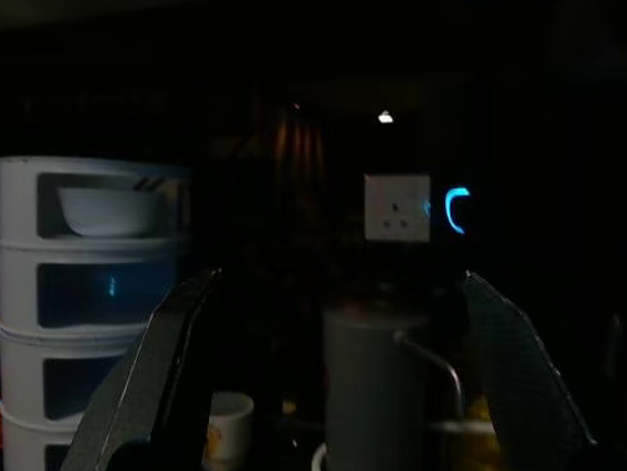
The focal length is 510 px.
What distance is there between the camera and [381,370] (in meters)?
0.52

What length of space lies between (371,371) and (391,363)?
0.074ft

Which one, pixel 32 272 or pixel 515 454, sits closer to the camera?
pixel 515 454

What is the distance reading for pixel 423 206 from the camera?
24.39 inches

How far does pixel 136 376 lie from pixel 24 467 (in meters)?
0.58

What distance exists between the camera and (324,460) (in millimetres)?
587

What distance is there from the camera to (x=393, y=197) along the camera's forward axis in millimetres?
634

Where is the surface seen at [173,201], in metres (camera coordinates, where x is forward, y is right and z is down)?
(0.625, -0.175, -0.043)

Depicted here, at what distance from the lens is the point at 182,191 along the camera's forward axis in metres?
0.63

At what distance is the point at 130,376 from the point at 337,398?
49.8 centimetres

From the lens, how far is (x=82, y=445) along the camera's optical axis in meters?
0.07

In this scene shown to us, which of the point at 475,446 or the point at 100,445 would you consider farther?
the point at 475,446

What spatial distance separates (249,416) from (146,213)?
0.950 ft

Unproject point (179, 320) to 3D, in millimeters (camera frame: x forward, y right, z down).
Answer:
(82, -22, 14)

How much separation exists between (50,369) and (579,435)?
59.2cm

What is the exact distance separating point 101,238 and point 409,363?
0.37 metres

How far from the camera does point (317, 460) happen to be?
586 mm

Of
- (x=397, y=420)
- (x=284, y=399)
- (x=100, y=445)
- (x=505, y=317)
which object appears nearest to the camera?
(x=100, y=445)

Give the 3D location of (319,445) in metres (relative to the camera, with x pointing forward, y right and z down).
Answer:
(0.670, 0.007, 0.274)

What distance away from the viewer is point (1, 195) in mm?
549

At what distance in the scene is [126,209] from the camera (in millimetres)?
577

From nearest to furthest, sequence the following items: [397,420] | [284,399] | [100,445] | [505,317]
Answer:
[100,445], [505,317], [397,420], [284,399]

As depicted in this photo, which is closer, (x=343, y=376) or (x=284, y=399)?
(x=343, y=376)
